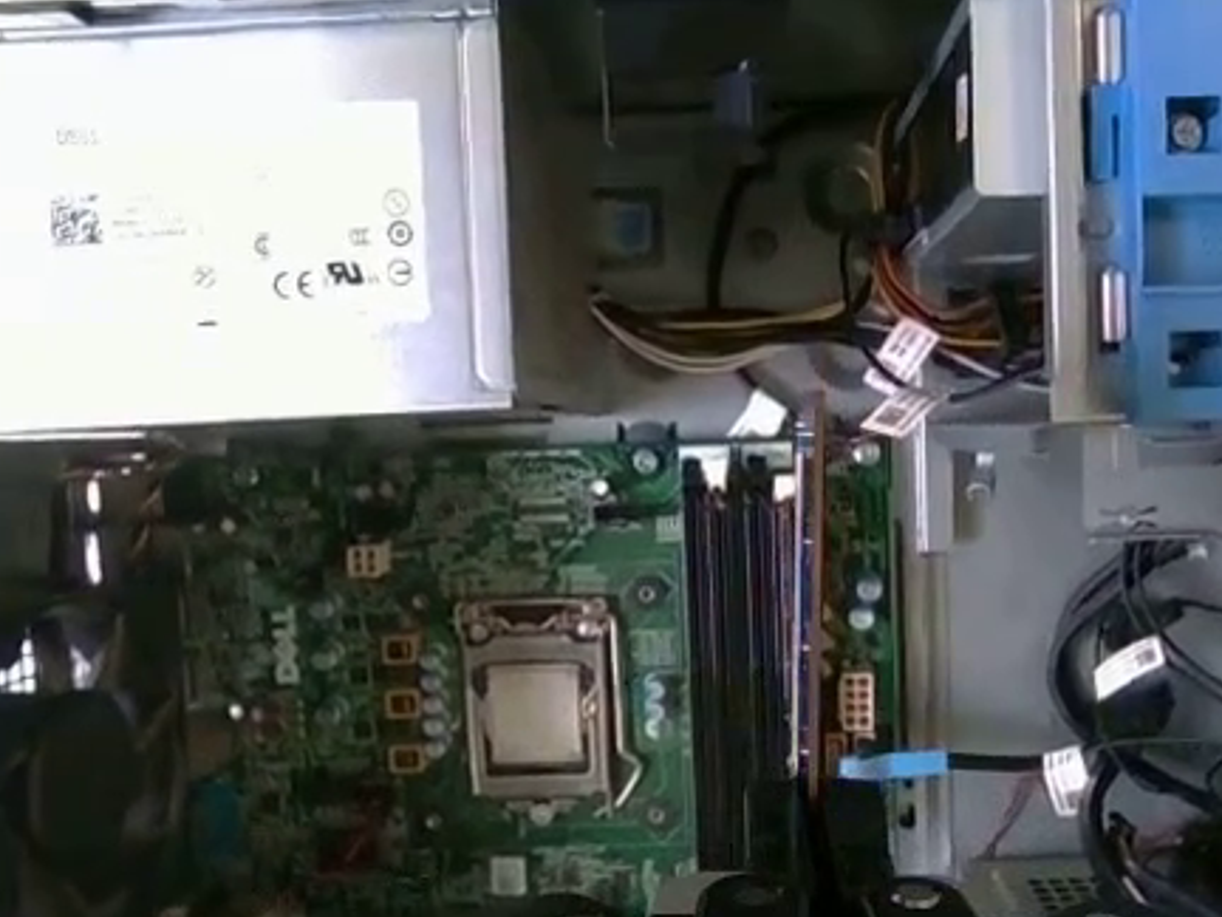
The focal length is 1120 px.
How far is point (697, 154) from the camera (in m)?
0.367
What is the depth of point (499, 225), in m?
0.220
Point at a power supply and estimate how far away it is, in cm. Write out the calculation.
Pixel: (190, 222)
Endpoints: (199, 14), (210, 421)
Size in the image = √((210 − 199)² + (421 − 14)²) = 407 px
Real size ≈ 8.0 cm
Depth = focal length × real size ÷ size in the image = 1120 × 8.0 ÷ 407 = 22.0 cm
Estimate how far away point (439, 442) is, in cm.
37.0
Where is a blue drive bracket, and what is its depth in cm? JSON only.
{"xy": [1220, 196], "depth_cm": 20.7}
